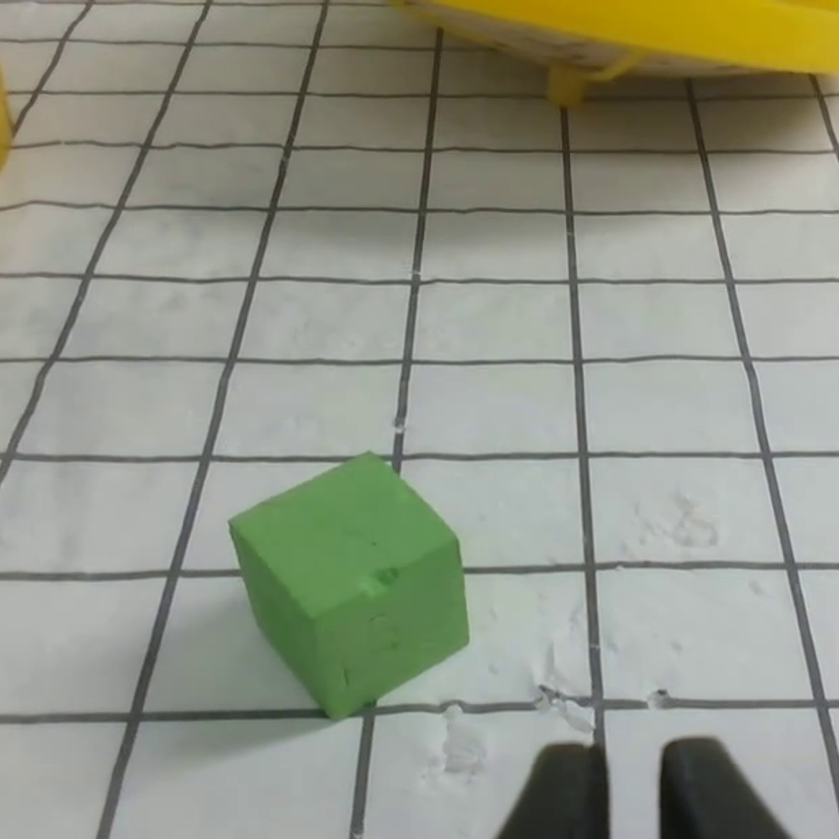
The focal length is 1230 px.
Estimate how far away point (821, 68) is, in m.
0.373
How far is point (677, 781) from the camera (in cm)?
10.4
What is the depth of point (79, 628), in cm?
28.0
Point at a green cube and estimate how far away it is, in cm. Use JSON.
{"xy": [352, 598], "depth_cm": 23.9}
